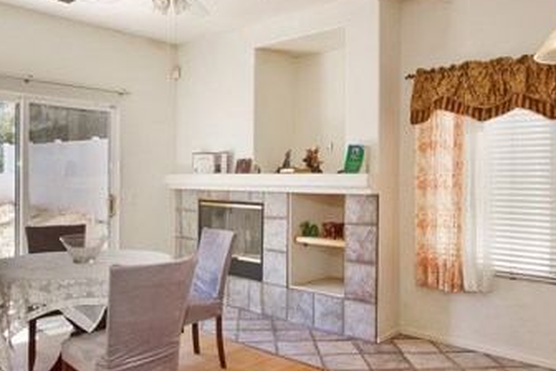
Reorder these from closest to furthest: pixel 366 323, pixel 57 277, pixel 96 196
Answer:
pixel 57 277, pixel 366 323, pixel 96 196

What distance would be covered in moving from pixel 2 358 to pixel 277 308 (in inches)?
99.0

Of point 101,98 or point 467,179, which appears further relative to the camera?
point 101,98

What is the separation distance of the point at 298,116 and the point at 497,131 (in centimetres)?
215

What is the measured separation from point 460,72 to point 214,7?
2156 millimetres

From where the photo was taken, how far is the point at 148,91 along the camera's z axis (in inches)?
209

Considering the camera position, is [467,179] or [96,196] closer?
[467,179]

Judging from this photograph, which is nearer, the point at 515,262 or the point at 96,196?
the point at 515,262

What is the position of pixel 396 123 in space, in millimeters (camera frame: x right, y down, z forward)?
(979, -510, 4085)

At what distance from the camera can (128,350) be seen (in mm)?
2288

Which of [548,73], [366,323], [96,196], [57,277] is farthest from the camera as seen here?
[96,196]

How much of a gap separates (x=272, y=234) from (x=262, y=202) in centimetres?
31

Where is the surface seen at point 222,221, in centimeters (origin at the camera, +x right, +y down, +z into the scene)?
(-58, 37, 515)

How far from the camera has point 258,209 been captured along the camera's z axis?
4.72m

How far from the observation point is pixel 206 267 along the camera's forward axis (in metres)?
3.63

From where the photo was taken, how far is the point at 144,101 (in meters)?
5.28

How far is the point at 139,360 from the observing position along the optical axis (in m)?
2.34

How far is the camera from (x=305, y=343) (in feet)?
12.7

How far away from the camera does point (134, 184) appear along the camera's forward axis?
5206 mm

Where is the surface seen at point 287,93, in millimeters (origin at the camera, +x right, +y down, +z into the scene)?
(97, -957, 5198)

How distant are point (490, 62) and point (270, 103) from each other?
7.10ft

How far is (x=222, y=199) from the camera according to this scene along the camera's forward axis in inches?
196

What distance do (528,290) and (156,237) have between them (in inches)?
143
